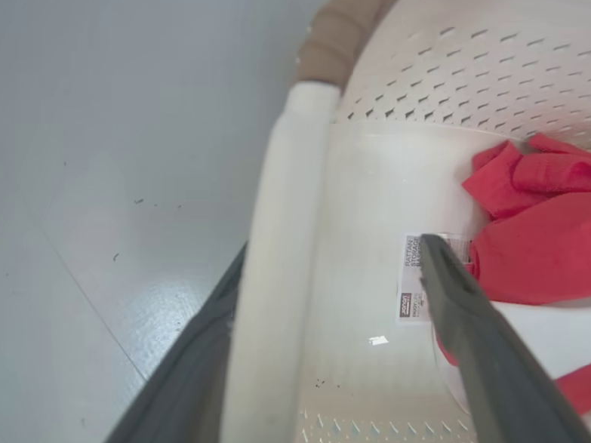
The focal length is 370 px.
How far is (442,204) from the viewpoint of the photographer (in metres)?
0.217

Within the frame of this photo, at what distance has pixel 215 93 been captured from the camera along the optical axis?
217mm

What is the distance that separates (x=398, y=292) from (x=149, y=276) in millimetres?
146

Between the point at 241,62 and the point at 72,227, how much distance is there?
0.132 m

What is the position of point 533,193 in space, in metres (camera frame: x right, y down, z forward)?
(0.135, -0.015, 0.190)

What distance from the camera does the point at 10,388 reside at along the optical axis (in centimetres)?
22.4

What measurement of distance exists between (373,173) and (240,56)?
105 millimetres

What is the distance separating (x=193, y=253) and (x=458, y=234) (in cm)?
16.0

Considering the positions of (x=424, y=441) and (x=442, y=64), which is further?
(x=424, y=441)

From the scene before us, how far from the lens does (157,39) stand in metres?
0.210

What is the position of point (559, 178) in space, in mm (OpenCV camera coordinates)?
(141, -22, 175)

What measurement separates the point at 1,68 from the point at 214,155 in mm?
117

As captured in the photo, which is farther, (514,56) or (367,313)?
(367,313)

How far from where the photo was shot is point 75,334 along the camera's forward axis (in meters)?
0.224

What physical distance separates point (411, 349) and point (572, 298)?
0.098 meters

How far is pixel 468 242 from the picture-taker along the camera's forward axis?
0.214 m

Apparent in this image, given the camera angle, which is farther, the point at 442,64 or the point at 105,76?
the point at 105,76

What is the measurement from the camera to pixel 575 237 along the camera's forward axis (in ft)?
0.508

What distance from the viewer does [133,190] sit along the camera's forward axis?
0.220 meters

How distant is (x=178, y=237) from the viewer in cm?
22.4

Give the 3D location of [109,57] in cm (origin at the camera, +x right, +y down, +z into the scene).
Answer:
(-10.3, -9.1, 20.9)
